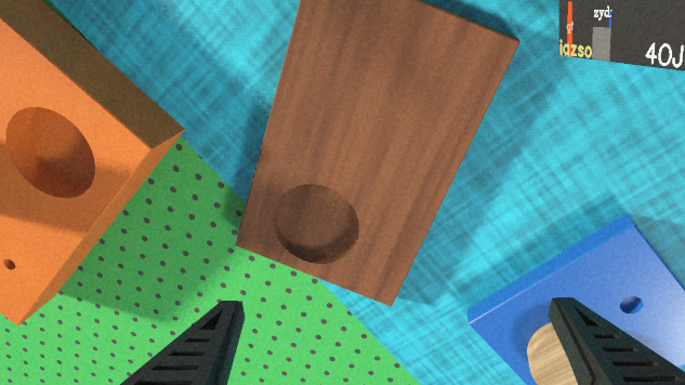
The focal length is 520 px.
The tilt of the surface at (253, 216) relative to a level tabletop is 0 deg.
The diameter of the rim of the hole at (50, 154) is 3.5 cm.
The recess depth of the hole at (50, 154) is 1.3 cm.
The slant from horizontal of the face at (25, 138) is 89 deg.
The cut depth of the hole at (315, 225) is 0.6 cm.
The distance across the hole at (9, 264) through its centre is 0.5 cm.
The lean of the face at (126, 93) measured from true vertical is 0 deg.
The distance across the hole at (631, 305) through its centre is 0.8 cm.
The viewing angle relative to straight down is 25 deg.
